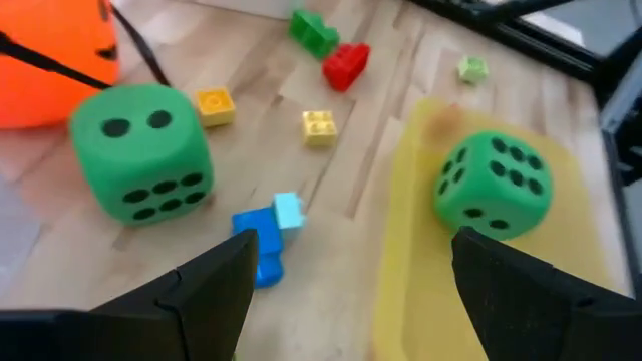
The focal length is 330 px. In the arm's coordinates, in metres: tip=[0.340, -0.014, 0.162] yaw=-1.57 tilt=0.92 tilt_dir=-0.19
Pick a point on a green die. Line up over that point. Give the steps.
Green die: pixel (138, 140)
Spot straight below the gripper: (283, 320)
Gap right in the image ~ -0.114 m
Gap up in the image ~ 0.096 m
Image right, in the arm's axes = (cos(yaw), sin(yaw)) = (cos(-1.57), sin(-1.57)) = (0.001, -1.000)
Image up, in the arm's axes = (-sin(yaw), cos(yaw)) = (1.000, 0.001)
Move = gap right * image right + gap up * image up = -0.114 * (0.001, -1.000) + 0.096 * (1.000, 0.001) = (0.096, 0.114) m
Goal = tip + move = (0.340, -0.014) + (0.096, 0.114) = (0.436, 0.100) m
Length of the move = sqrt(0.096**2 + 0.114**2) = 0.149 m
Lined up already (within 0.02 m)? 0.149 >= 0.02, so no
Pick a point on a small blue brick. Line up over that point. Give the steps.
Small blue brick: pixel (257, 219)
Spot straight below the gripper: (283, 320)
Gap right in the image ~ -0.029 m
Gap up in the image ~ 0.071 m
Image right, in the arm's axes = (cos(yaw), sin(yaw)) = (cos(-1.57), sin(-1.57)) = (0.001, -1.000)
Image up, in the arm's axes = (-sin(yaw), cos(yaw)) = (1.000, 0.001)
Move = gap right * image right + gap up * image up = -0.029 * (0.001, -1.000) + 0.071 * (1.000, 0.001) = (0.071, 0.029) m
Goal = tip + move = (0.340, -0.014) + (0.071, 0.029) = (0.411, 0.015) m
Length of the move = sqrt(0.071**2 + 0.029**2) = 0.077 m
Lined up already (within 0.02 m)? 0.077 >= 0.02, so no
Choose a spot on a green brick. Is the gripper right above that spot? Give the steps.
Green brick: pixel (317, 36)
Spot straight below the gripper: (283, 320)
Gap right in the image ~ 0.018 m
Gap up in the image ~ 0.329 m
Image right, in the arm's axes = (cos(yaw), sin(yaw)) = (cos(-1.57), sin(-1.57)) = (0.001, -1.000)
Image up, in the arm's axes = (-sin(yaw), cos(yaw)) = (1.000, 0.001)
Move = gap right * image right + gap up * image up = 0.018 * (0.001, -1.000) + 0.329 * (1.000, 0.001) = (0.329, -0.018) m
Goal = tip + move = (0.340, -0.014) + (0.329, -0.018) = (0.669, -0.032) m
Length of the move = sqrt(0.329**2 + (-0.018)**2) = 0.329 m
Lined up (within 0.02 m)? 0.329 >= 0.02, so no
